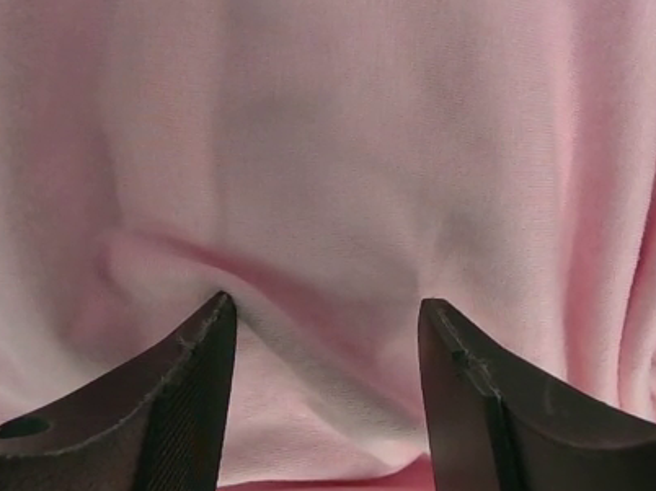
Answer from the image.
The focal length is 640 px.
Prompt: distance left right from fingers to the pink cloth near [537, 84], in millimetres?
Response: The side offset from the fingertips to the pink cloth near [537, 84] works out to 45 millimetres right.

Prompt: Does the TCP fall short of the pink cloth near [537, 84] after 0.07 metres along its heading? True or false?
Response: False.

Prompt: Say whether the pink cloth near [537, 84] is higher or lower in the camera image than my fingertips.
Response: The pink cloth near [537, 84] is higher in the camera image.

